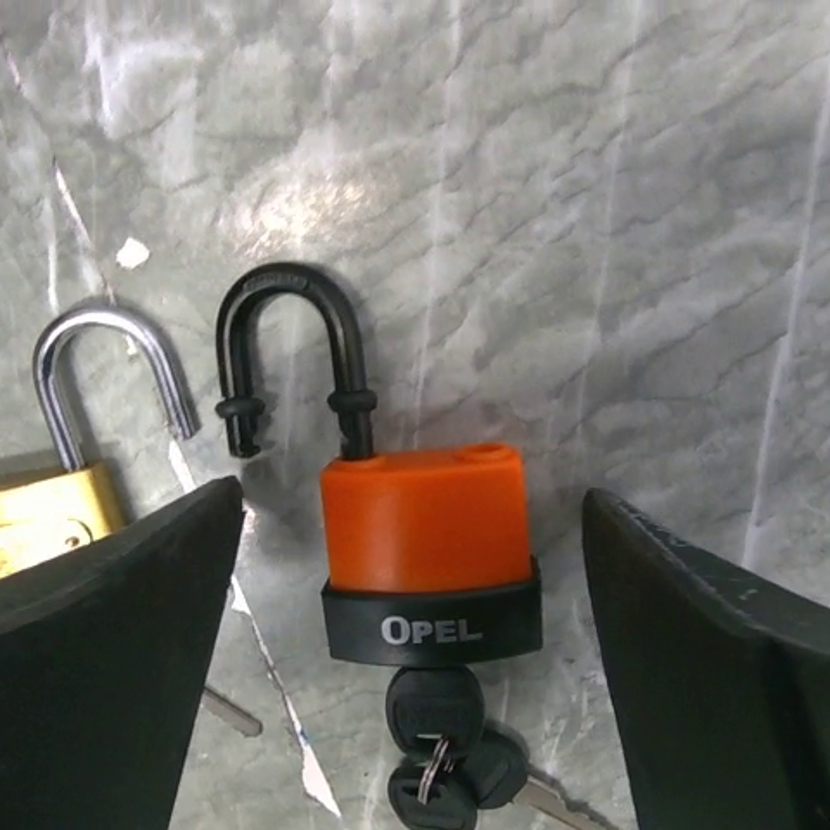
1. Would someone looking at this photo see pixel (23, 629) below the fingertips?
Yes.
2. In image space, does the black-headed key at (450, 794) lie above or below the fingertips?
Below.
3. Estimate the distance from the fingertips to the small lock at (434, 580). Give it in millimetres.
21 millimetres.
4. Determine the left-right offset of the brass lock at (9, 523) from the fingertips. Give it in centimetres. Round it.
Left 9 centimetres.
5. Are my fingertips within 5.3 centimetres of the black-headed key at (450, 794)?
No.
